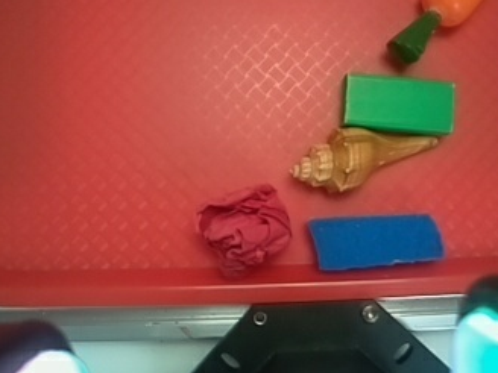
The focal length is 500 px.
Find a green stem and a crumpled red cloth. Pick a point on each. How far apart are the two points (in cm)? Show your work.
Green stem: at (413, 38), depth: about 27.0 cm
Crumpled red cloth: at (245, 226), depth: about 26.5 cm
Gap in the image plane: about 13.6 cm
Depth gap = 27.0 - 26.5 = 0.5 cm
Total distance = sqrt(gap in the image plane^2 + depth gap^2) = sqrt(13.6^2 + 0.5^2) = 13.6 cm
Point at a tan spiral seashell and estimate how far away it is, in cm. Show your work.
Pixel: (356, 164)
Opposite edges: (350, 128), (373, 172)
Apparent size = sqrt((373 - 350)^2 + (172 - 128)^2) = 50 px
Physical size: about 2.8 cm
Distance from the camera = focal length * physical size / apparent size = 500 * 2.8 / 50 = 28.0 cm
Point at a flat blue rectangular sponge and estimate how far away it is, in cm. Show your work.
Pixel: (375, 243)
Opposite edges: (312, 246), (443, 238)
Apparent size = sqrt((443 - 312)^2 + (246 - 238)^2) = 131 px
Physical size: about 7.3 cm
Distance from the camera = focal length * physical size / apparent size = 500 * 7.3 / 131 = 27.9 cm
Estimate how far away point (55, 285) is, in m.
0.270
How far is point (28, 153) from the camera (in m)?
0.284
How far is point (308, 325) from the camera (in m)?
0.259
